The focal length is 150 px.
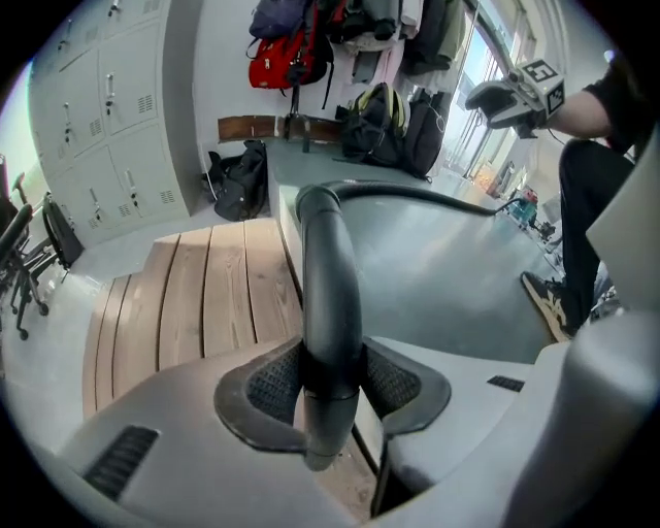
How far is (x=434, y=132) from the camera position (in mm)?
579

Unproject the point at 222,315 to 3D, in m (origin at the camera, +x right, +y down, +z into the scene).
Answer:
(-0.190, 0.094, 0.228)

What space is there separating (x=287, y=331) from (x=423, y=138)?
102.4 cm

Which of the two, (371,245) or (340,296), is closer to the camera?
(340,296)

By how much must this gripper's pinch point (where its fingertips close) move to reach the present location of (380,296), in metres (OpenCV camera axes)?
(0.048, -0.011, 0.067)

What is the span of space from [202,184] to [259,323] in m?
1.04

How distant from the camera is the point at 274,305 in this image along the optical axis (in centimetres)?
25.8

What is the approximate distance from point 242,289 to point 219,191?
80.0cm

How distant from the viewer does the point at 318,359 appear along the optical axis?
8.2cm

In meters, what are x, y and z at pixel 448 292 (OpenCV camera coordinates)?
(0.174, 0.047, 0.201)

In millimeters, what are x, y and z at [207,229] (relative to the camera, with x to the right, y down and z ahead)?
(-332, -84, 347)

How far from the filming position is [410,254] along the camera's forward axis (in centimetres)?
23.1

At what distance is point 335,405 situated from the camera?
76mm

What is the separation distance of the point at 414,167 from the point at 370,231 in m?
0.79

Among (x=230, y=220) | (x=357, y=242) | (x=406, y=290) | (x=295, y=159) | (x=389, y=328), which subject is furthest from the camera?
(x=230, y=220)

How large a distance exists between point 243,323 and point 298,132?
47.54 inches

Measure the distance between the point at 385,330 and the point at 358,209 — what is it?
22.9 centimetres

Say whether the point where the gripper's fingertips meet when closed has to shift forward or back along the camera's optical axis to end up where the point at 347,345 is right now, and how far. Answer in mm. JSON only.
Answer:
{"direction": "back", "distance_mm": 27}

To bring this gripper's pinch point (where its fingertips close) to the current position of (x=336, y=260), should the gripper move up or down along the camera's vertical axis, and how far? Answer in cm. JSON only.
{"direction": "up", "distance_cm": 5.4}

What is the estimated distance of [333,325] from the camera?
0.09m

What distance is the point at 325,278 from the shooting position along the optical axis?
94 millimetres

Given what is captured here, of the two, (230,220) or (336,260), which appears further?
(230,220)

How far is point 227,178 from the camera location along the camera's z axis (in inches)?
23.30

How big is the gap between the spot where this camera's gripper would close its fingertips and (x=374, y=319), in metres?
0.07

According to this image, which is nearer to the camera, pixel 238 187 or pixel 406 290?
pixel 406 290

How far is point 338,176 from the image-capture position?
19.23 inches

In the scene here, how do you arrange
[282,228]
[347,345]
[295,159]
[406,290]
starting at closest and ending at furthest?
[347,345] < [406,290] < [282,228] < [295,159]
